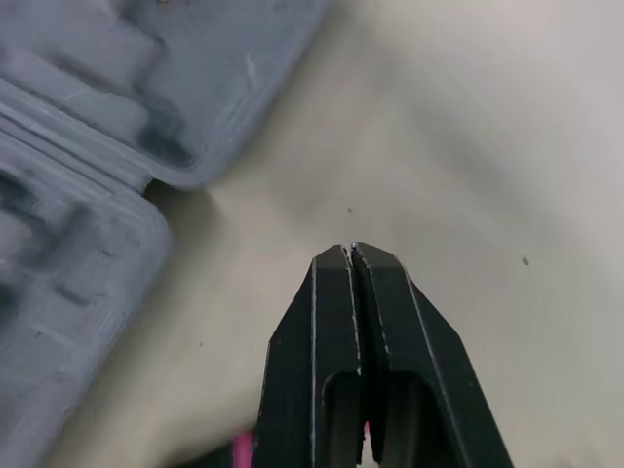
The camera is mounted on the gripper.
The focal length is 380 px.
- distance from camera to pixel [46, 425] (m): 0.123
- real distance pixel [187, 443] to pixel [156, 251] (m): 0.067
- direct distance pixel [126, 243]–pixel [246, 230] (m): 0.042
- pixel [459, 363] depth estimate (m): 0.060
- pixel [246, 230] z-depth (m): 0.143
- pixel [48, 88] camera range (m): 0.133
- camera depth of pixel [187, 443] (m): 0.130
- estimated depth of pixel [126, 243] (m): 0.135
